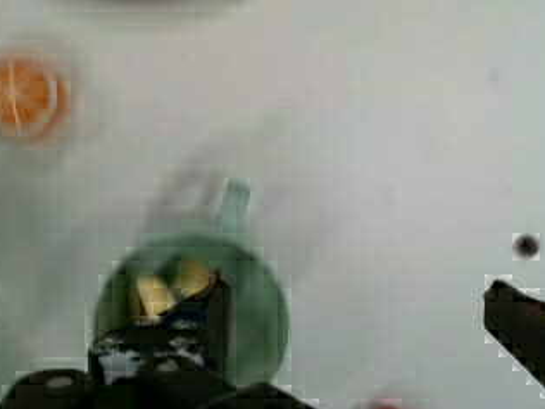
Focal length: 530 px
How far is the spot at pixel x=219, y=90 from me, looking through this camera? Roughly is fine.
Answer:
40 centimetres.
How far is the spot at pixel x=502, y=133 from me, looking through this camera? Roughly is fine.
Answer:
39 centimetres.
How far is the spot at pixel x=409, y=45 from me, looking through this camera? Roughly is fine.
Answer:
39 centimetres.
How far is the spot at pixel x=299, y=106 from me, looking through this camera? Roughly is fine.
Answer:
39 centimetres.
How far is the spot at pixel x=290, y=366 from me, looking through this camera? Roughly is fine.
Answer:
38 centimetres.
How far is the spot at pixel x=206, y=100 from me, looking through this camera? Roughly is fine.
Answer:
40 centimetres.
